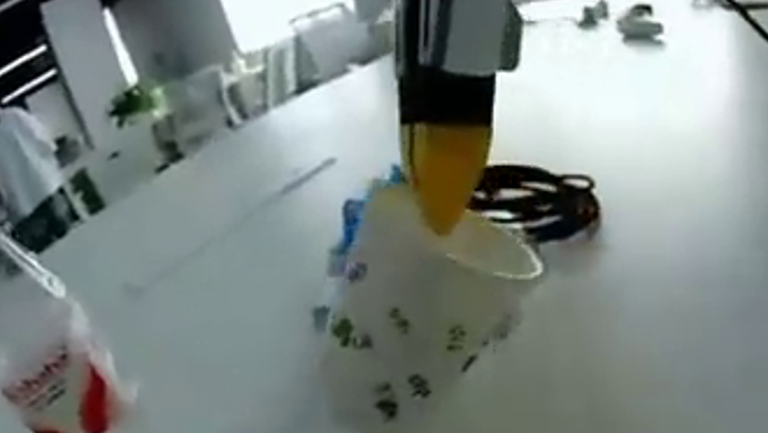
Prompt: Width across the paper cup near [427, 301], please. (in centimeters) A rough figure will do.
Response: It's about 5cm across.

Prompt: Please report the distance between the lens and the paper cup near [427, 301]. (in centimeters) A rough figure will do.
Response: Approximately 15cm.

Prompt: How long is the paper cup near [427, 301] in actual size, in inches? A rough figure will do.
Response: It comes to about 3in.

